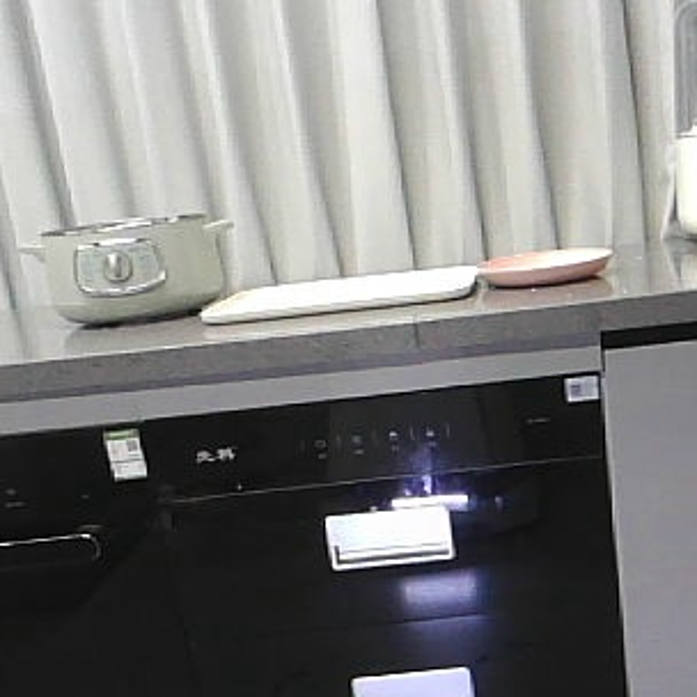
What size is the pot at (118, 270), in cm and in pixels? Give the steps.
True size ≈ 24.1 cm
Edge pixels: (48, 279), (221, 258)
Size in pixels = √((221 − 48)² + (279 − 258)²) = 174 px
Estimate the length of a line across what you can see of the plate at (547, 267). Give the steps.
True size ≈ 17.5 cm
Edge pixels: (480, 274), (606, 262)
Size in pixels = √((606 − 480)² + (274 − 262)²) = 127 px
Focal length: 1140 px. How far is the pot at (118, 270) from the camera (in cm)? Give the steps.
Distance = focal length × true size ÷ size in pixels = 1140 × 24.1 ÷ 174 = 157.9 cm
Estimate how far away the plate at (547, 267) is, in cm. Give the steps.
Distance = focal length × true size ÷ size in pixels = 1140 × 17.5 ÷ 127 = 157.1 cm
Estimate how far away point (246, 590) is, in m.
1.527
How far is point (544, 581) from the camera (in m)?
1.524
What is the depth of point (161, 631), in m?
1.543
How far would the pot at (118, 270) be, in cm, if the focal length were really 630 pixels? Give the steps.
Distance = focal length × true size ÷ size in pixels = 630 × 24.1 ÷ 174 = 87.3 cm
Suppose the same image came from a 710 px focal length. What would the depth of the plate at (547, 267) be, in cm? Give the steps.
Distance = focal length × true size ÷ size in pixels = 710 × 17.5 ÷ 127 = 97.8 cm
